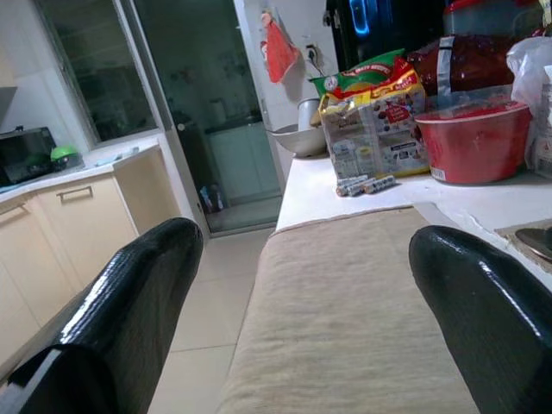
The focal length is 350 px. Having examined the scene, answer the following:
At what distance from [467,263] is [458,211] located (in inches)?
12.67

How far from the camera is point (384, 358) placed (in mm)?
203

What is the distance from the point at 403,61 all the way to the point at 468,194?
8.81 inches

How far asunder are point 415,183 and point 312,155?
32.4cm

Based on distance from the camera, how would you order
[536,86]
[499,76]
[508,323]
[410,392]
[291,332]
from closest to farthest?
[508,323], [410,392], [291,332], [536,86], [499,76]

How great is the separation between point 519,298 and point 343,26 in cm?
64.8

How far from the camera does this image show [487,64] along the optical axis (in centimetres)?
46.2

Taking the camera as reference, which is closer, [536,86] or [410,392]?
[410,392]

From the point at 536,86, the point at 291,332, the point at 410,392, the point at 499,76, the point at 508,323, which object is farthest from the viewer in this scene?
the point at 499,76

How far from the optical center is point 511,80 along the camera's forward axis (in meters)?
0.45

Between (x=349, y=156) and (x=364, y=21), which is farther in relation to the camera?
(x=364, y=21)

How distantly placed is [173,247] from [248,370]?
0.545 ft

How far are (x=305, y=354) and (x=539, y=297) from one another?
0.587ft

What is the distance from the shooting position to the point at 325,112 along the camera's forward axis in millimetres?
508

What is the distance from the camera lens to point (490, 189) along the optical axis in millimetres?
398

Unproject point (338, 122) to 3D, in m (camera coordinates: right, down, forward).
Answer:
(0.083, -0.121, 0.503)

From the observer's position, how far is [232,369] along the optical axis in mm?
227

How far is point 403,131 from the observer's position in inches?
18.88

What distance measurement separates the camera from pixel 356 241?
35.0 centimetres

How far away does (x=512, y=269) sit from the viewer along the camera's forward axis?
6.9 centimetres

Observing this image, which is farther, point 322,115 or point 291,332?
point 322,115

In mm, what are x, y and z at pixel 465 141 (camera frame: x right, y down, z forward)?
(211, -74, 395)

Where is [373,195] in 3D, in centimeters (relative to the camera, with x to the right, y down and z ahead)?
(12.5, -1.3, 46.5)
